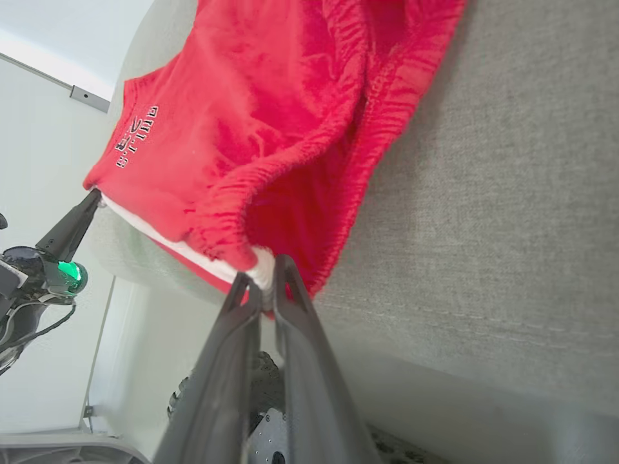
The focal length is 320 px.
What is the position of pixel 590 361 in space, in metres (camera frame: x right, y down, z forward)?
(0.086, 0.040, 0.099)

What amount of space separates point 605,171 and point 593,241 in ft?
0.071

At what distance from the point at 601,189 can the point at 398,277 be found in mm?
71

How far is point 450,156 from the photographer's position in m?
0.133

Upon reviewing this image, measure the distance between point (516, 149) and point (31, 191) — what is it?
1.168 metres

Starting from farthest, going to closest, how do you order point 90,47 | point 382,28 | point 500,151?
1. point 90,47
2. point 382,28
3. point 500,151

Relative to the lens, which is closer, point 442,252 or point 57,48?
point 442,252

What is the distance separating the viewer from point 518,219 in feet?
0.381

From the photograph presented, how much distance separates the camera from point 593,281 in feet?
0.331

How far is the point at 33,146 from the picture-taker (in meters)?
0.868

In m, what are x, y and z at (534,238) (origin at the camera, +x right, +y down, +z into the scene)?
(0.075, 0.002, 0.112)

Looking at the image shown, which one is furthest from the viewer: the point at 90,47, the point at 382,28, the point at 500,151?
the point at 90,47

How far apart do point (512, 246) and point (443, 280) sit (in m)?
0.026

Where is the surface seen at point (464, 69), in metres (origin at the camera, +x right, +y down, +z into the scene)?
(0.061, -0.064, 0.135)

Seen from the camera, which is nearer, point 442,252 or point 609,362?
point 609,362

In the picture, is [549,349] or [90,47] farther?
[90,47]

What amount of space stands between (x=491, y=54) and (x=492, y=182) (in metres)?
0.050

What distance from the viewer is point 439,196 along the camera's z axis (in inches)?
5.27

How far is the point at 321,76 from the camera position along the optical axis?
16.6 cm

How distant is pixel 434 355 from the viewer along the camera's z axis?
13.1 centimetres

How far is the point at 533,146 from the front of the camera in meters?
0.116

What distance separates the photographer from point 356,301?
15.3cm
